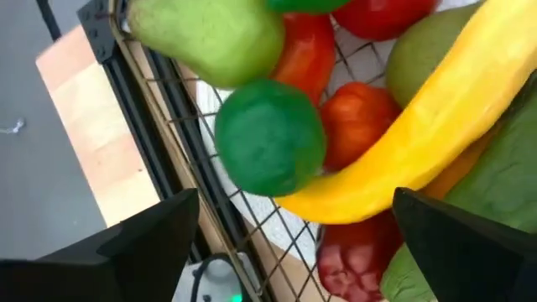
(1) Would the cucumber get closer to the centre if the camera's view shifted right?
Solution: yes
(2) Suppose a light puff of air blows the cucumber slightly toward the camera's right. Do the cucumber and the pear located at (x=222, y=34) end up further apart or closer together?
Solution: further apart
